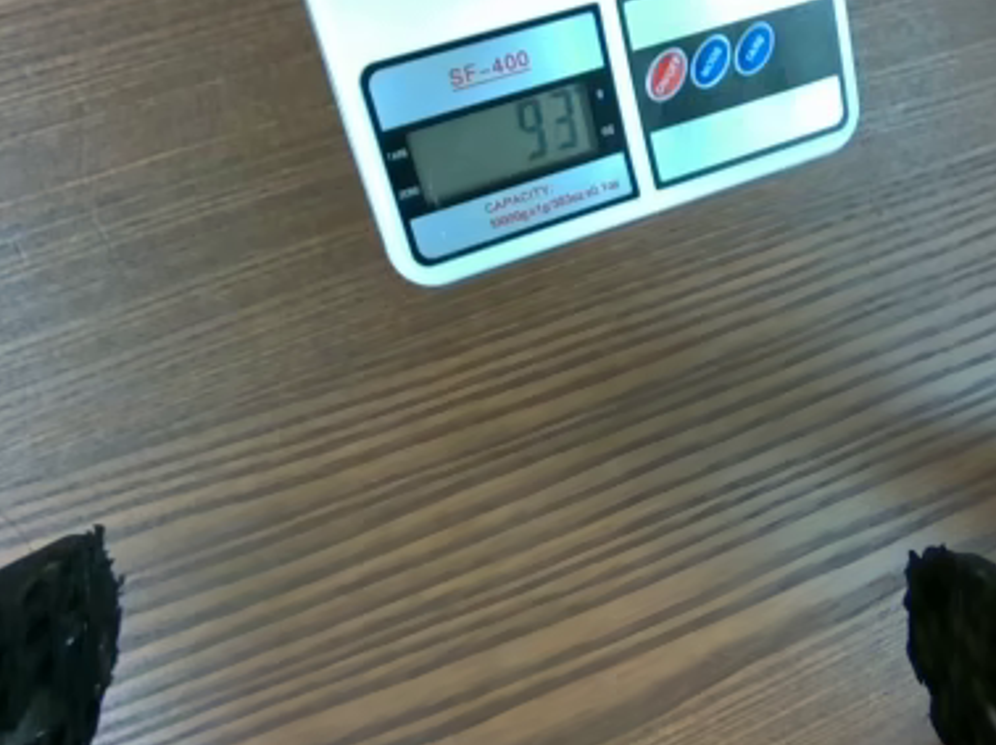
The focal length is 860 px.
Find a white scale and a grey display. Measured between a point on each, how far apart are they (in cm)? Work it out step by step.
White scale: at (588, 82), depth ≈ 23.6 cm
Grey display: at (528, 135), depth ≈ 23.4 cm
Difference across the image ≈ 2.2 cm
Depth difference = 23.6 - 23.4 = 0.2 cm
Straight-line distance = sqrt(difference across the image^2 + depth difference^2) = sqrt(2.2^2 + 0.2^2) = 2.2 cm
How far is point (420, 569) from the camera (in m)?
0.26
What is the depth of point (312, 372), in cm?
24.4
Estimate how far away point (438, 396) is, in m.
0.26
